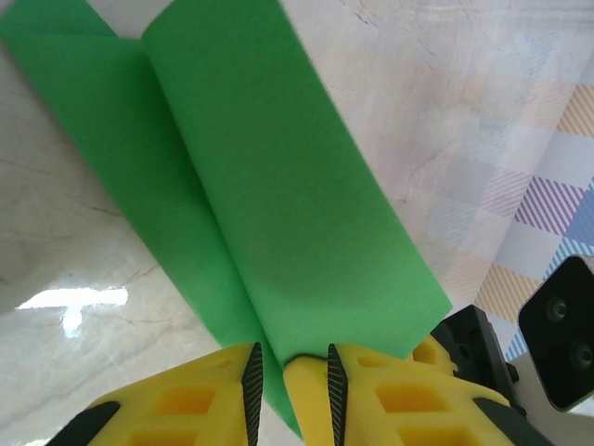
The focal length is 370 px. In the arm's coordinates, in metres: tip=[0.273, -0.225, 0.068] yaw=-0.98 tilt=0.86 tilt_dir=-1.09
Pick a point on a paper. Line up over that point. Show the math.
Paper: at (314, 213)
Spot straight below the gripper: (194, 290)
Gap right in the picture ≈ 0.021 m
Gap up in the picture ≈ 0.030 m
Picture right, in the arm's axes = (cos(yaw), sin(yaw)) = (cos(-0.98), sin(-0.98)) = (0.557, -0.830)
Picture up, in the arm's axes = (-sin(yaw), cos(yaw)) = (0.830, 0.557)
Move = gap right * picture right + gap up * picture up = 0.021 * (0.557, -0.830) + 0.030 * (0.830, 0.557) = (0.037, -0.001) m
Target = tip + move = (0.273, -0.225) + (0.037, -0.001) = (0.310, -0.226) m
Distance to move = sqrt(0.037^2 + (-0.001)^2) = 0.037 m
Lined up before the move (within 0.02 m)? 0.037 >= 0.02, so no
